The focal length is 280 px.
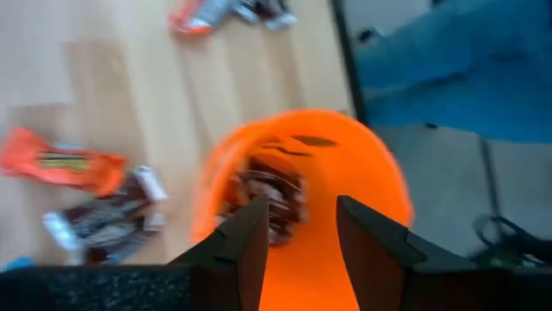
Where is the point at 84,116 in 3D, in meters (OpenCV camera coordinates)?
(-0.157, -0.034, 0.225)

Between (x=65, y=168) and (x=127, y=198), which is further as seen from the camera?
(x=127, y=198)

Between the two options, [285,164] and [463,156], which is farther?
[463,156]

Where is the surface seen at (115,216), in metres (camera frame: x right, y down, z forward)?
(-0.129, 0.046, 0.219)

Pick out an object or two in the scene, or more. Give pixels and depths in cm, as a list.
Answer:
- orange cup (362, 168): 22.2 cm

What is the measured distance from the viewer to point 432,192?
1.60m

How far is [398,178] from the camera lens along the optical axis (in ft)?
0.67

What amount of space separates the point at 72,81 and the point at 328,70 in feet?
0.82

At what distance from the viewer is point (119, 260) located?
0.21 m

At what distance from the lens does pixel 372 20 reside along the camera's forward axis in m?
1.47

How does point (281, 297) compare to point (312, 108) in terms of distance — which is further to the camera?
point (312, 108)

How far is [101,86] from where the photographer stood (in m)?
0.23

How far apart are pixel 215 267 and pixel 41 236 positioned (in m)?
0.23

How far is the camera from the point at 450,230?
1.66 metres

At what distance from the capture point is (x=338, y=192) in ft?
0.83

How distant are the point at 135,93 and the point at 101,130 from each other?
0.04 metres

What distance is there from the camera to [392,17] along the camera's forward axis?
1.54 metres

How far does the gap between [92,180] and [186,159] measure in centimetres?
7.5
